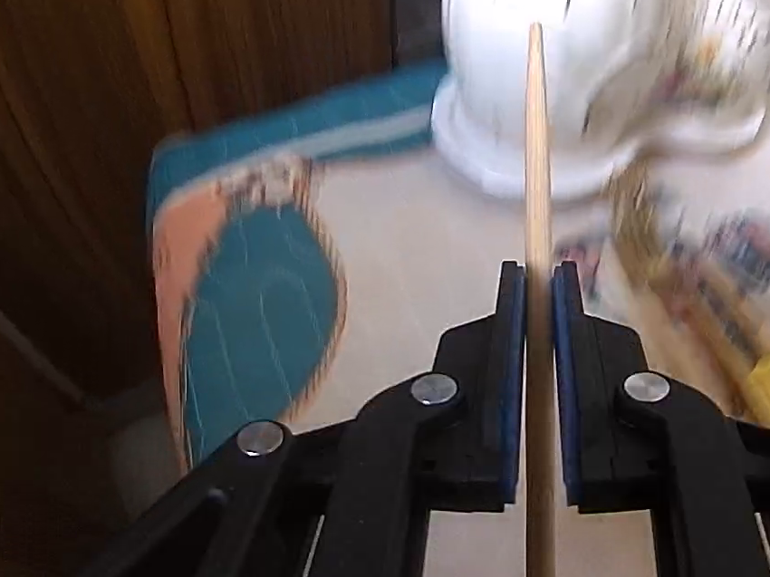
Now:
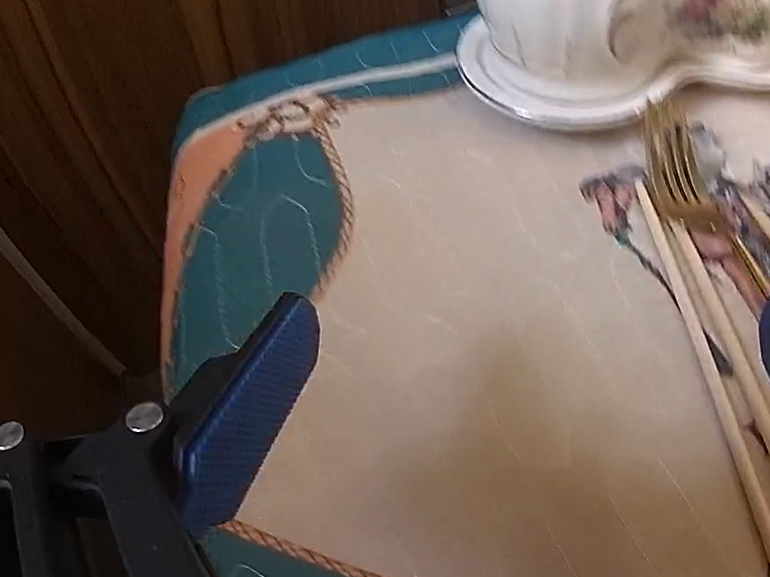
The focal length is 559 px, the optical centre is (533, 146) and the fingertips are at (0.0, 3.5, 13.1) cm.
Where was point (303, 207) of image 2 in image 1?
[298, 280]
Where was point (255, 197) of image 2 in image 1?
[248, 270]
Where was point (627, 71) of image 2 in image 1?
[595, 143]
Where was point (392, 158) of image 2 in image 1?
[376, 227]
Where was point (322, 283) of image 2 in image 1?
[327, 357]
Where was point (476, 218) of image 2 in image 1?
[460, 287]
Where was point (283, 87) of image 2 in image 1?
[257, 146]
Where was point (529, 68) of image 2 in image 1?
[505, 143]
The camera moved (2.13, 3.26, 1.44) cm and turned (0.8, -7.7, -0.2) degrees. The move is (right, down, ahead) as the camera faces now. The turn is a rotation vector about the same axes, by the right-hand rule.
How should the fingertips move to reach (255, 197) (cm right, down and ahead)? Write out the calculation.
Same point in image 1: (248, 270)
Lens distortion: too large to triangulate
Estimated depth ≈ 20.2 cm
Right of the camera ≈ -11.0 cm
Down from the camera ≈ 2.0 cm
Offset = (right, down, depth) - fingertips = (-11.0, 2.0, 20.2) - (0.0, 3.5, 13.1) = (-11.0, -1.5, 7.1) cm
Between the fingers? no
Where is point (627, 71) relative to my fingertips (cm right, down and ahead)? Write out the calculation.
Same point in image 1: (595, 143)
Lens distortion: small
Without the rotation = (595, 143) rotated by (-0.8, 7.7, 0.2) degrees = (673, 151)
Parallax in y = 151 - 71 = 80 px
Pixels from centre = 151 - 146 = 5 px
Depth = (focal length * move down - pixels from centre * move ahead) / parallax = (559 * 3.26 - 5 * 1.44) / 80 = (1822.34 - 7.2) / 80 = 1815.14 / 80 = 22.7 cm
Right of the camera = (x - centre x) * depth / focal length = (627 - 533) * 22.7 / 559 = 3.8 cm
Down from the camera = (y - centre y) * depth / focal length = (71 - 146) * 22.7 / 559 = -3.0 cm
Offset = (right, down, depth) - fingertips = (3.8, -3.0, 22.7) - (0.0, 3.5, 13.1) = (3.8, -6.5, 9.6) cm
Between the fingers? no
